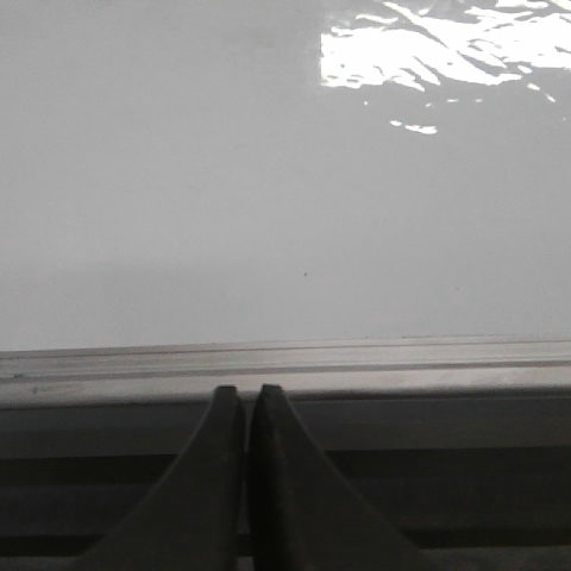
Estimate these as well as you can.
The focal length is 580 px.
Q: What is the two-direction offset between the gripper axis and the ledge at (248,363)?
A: Right: 1 mm, down: 33 mm.
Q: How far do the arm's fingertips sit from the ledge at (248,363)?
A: 87 mm.
